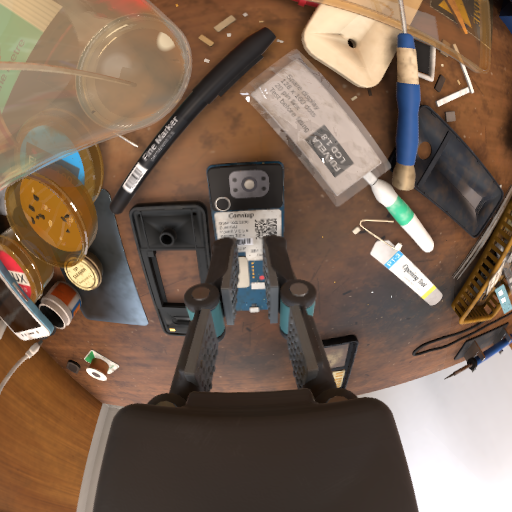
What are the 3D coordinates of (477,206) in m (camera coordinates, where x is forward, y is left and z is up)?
(0.146, -0.177, 0.040)

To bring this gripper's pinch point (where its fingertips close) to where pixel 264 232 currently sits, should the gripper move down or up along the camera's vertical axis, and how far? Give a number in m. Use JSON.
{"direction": "up", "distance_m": 0.022}

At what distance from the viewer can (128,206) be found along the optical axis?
0.147 m

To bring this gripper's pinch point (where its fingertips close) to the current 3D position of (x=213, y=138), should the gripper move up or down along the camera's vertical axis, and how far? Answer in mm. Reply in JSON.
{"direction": "up", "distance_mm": 71}

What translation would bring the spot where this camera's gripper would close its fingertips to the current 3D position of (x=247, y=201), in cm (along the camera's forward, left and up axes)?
(0.8, 0.2, 3.9)

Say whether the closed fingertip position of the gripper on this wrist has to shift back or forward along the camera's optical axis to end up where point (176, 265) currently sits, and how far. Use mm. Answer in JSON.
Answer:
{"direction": "forward", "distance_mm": 38}

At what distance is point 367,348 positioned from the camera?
241 millimetres

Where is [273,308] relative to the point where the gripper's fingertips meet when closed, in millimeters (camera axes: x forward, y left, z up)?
(-24, -11, -16)

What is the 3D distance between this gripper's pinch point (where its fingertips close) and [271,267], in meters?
0.022

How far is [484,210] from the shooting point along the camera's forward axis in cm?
14.7

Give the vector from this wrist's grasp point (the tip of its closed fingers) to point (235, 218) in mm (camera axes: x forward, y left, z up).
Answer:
(15, 9, 30)

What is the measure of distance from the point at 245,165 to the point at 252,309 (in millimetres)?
109

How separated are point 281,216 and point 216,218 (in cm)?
3.9

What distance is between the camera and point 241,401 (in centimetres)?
5.6

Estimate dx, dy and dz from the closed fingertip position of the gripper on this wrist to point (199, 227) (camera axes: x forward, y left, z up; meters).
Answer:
(0.015, 0.032, 0.025)

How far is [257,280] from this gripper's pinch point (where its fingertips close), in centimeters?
4.5

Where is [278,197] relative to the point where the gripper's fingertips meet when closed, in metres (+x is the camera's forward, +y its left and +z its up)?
(0.007, -0.016, 0.041)

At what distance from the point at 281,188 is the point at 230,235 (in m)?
0.043

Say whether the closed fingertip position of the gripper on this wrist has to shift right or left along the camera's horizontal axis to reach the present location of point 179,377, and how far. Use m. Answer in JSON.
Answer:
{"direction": "left", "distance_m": 0.022}

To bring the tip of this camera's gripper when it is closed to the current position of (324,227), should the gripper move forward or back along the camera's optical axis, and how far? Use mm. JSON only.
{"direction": "forward", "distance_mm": 24}
